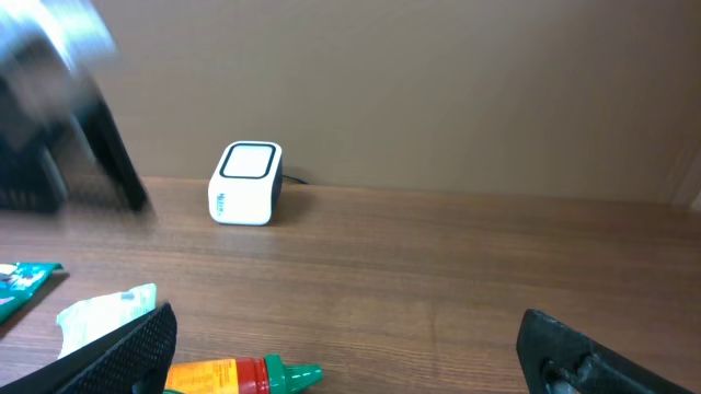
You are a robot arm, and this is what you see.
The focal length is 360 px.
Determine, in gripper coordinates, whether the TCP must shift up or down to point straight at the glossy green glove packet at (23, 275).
down

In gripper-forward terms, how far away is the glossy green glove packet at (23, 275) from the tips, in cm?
22.7

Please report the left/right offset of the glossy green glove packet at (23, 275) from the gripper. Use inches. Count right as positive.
-13.4

